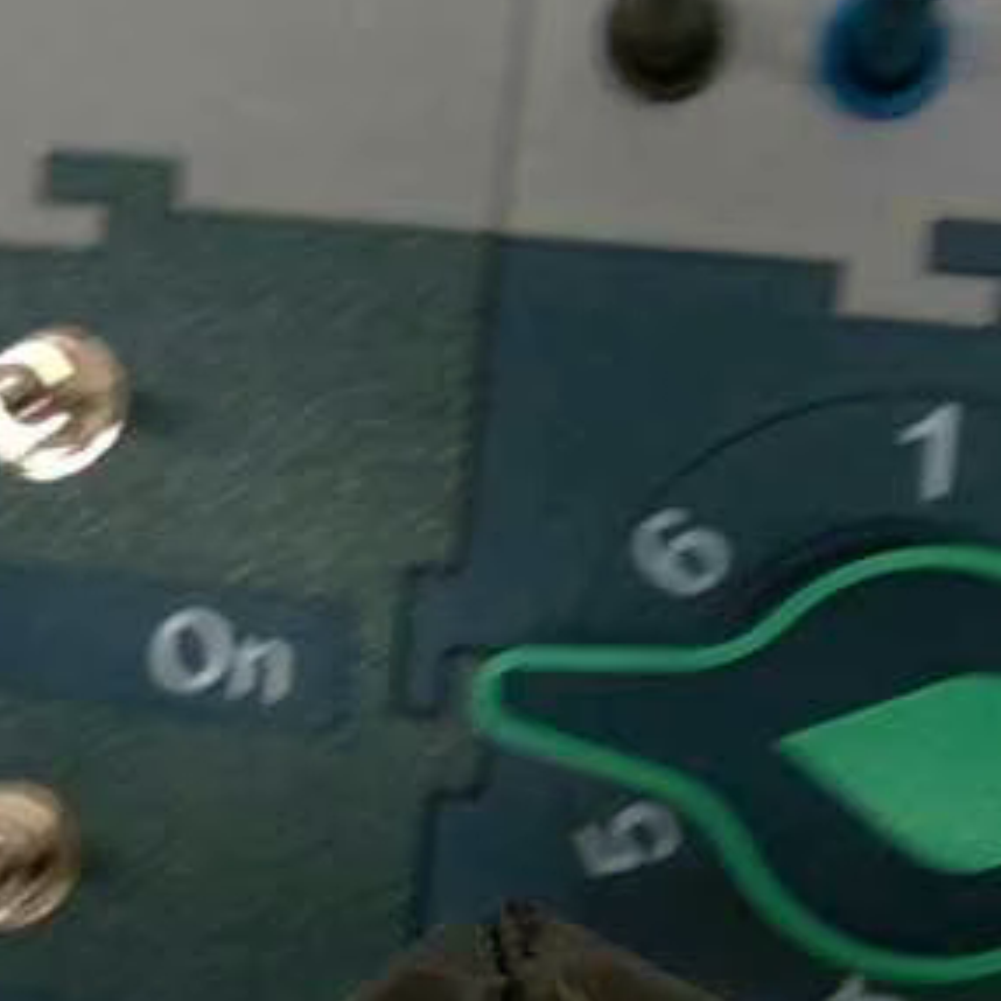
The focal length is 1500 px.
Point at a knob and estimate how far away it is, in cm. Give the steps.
Pixel: (932, 764)
Endpoints: (789, 598), (888, 980)
Apparent size = sqrt((888 - 789)**2 + (980 - 598)**2) = 395 px
Physical size ~ 3.8 cm
Depth = focal length * physical size / apparent size = 1500 * 3.8 / 395 = 14.4 cm
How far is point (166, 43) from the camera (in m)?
0.168
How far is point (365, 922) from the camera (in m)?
0.172
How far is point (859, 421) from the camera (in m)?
0.158
